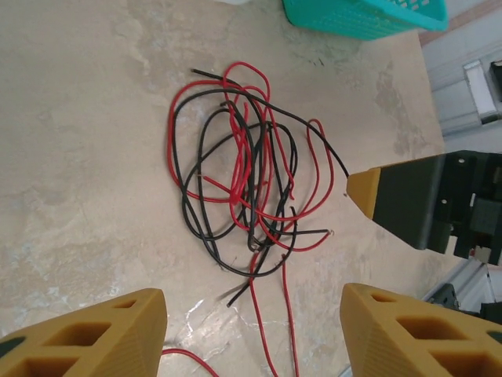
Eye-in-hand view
Does the TCP fall short of the teal basket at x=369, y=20 after 0.9m along its heading? Write 1 for yes and 0 for no. 0
Is the teal basket on the gripper's right or left side? Right.
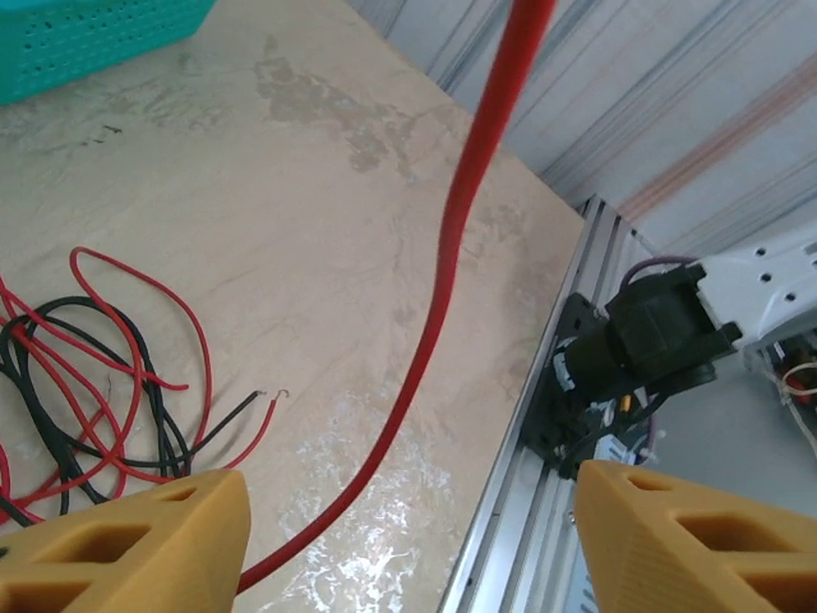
Does the TCP fall short of the teal basket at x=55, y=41 after 0.11m along its heading? Write 1 for yes and 0 for no. 1
Is the teal basket on the gripper's right or left side? Left.
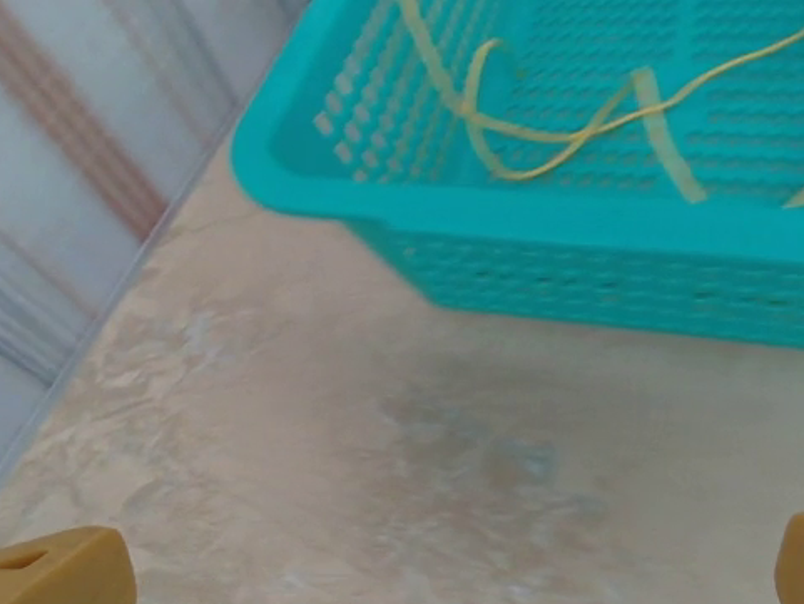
Does the TCP fall short of the teal basket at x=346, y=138 after 0.078m along its heading? Write 1 for yes and 0 for no. 1
Is the teal basket on the gripper's right or left side? Left.
